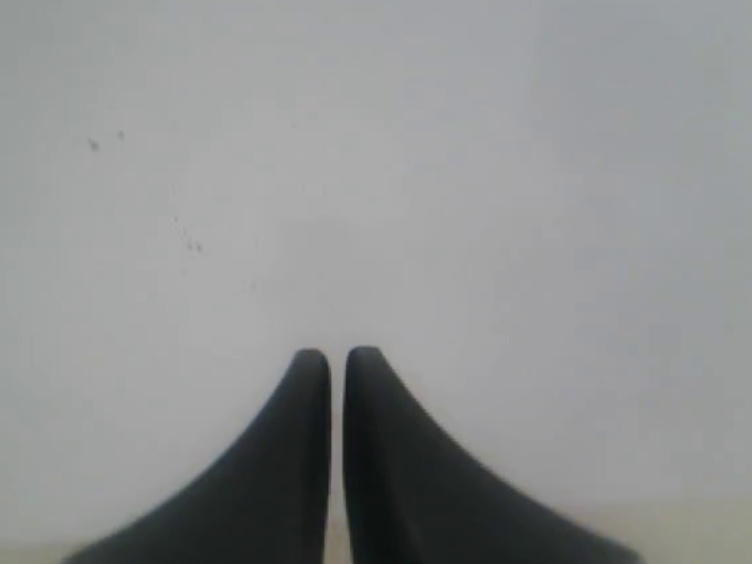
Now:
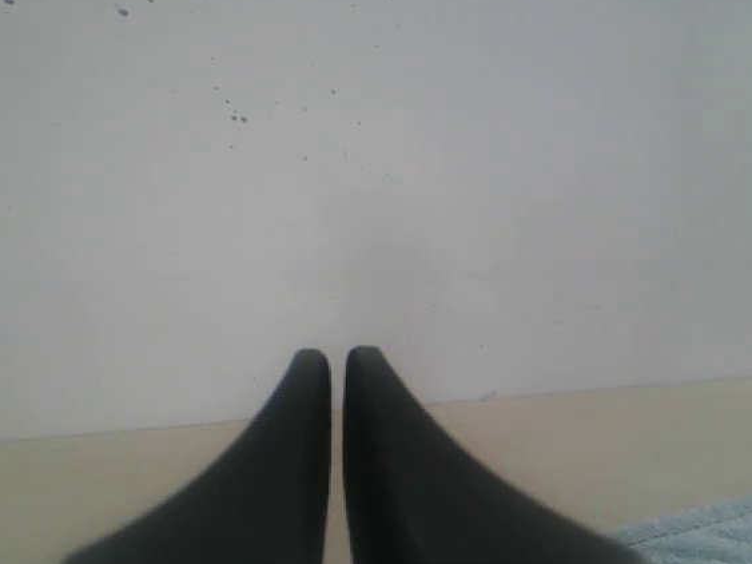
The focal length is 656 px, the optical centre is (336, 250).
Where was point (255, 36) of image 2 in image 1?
[213, 179]
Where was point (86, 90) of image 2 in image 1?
[50, 218]
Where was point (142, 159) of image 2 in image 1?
[97, 282]
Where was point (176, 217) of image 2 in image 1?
[124, 335]
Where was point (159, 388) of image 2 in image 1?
[91, 494]
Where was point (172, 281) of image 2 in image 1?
[114, 394]
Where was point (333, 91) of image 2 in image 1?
[280, 230]
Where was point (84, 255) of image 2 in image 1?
[31, 368]
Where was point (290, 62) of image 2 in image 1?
[243, 203]
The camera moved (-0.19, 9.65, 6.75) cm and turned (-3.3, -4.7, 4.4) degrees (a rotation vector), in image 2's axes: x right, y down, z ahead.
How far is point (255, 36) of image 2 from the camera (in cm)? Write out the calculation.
Match in image 1: (213, 179)
Lens distortion: small
Corrected for the turn = (213, 179) rotated by (3.3, 4.7, -4.4) degrees = (261, 149)
Shift in y = 149 - 36 = 113 px
Pixels from centre = 149 - 250 = -101 px
Depth = (focal length * move down - pixels from centre * move ahead) / shift = (656 * 9.65 - (-101) * 6.75) / 113 = (6330.4 - (-681.75)) / 113 = 7012.15 / 113 = 62.1 cm
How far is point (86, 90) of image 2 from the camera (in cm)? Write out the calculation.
Match in image 1: (50, 218)
Lens distortion: small
Corrected for the turn = (50, 218) rotated by (3.3, 4.7, -4.4) degrees = (108, 201)
Shift in y = 201 - 90 = 111 px
Pixels from centre = 201 - 250 = -49 px
Depth = (focal length * move down - pixels from centre * move ahead) / shift = (656 * 9.65 - (-49) * 6.75) / 111 = (6330.4 - (-330.75)) / 111 = 6661.15 / 111 = 60.0 cm
